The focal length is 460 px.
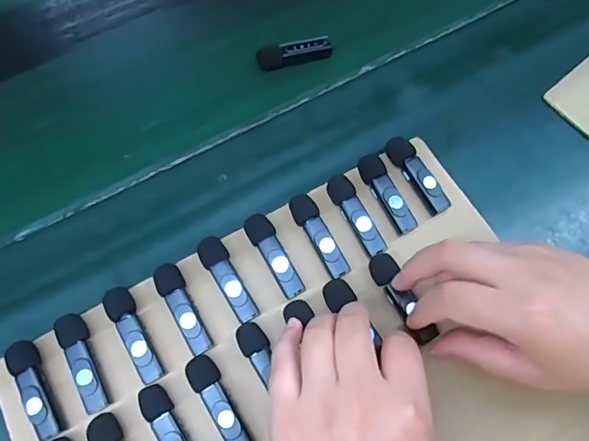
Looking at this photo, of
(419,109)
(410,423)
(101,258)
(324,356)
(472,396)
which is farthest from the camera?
(419,109)

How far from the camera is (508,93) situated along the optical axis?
38.2cm

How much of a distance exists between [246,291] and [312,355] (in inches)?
3.41

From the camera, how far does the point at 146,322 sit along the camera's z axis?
0.316 m

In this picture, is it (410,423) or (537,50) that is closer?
(410,423)

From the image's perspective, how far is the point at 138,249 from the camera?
339 mm

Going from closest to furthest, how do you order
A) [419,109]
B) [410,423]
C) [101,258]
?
[410,423]
[101,258]
[419,109]

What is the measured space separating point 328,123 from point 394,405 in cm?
23.3

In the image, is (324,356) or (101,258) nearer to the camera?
(324,356)

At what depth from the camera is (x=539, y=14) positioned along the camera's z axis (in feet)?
1.342

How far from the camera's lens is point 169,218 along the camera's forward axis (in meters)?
0.347

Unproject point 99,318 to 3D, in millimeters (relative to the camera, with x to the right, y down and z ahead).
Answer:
(-136, 69, 320)

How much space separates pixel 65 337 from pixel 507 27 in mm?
432

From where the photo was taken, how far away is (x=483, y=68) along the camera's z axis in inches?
15.32

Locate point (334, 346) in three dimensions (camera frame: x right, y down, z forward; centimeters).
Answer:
(2.1, 6.6, 24.1)

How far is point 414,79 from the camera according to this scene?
38.5cm

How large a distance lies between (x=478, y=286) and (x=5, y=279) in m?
0.319

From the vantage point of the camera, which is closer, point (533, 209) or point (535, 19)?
point (533, 209)

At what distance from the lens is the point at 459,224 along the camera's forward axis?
0.341 m

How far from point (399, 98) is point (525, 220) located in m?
0.137

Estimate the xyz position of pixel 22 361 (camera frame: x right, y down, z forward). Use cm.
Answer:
(-17.6, 9.1, 29.7)

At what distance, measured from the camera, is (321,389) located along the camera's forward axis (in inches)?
9.14

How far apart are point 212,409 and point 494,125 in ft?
0.992
